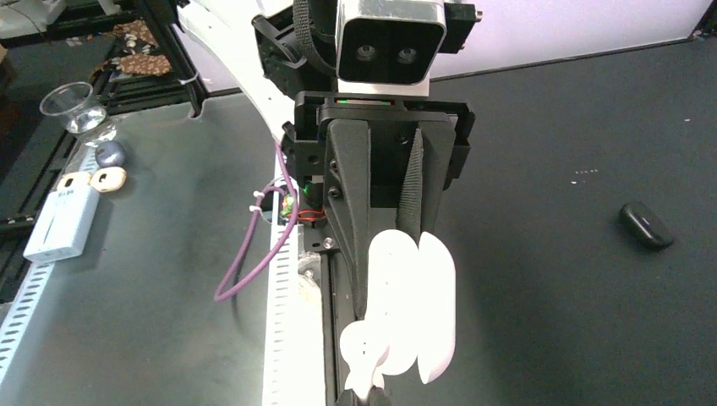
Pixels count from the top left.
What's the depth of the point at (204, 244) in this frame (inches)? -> 20.8
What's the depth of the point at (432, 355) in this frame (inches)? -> 6.1
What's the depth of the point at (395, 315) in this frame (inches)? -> 6.7
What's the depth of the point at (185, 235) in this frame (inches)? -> 21.3
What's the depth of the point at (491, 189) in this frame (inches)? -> 20.7
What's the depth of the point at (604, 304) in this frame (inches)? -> 16.3
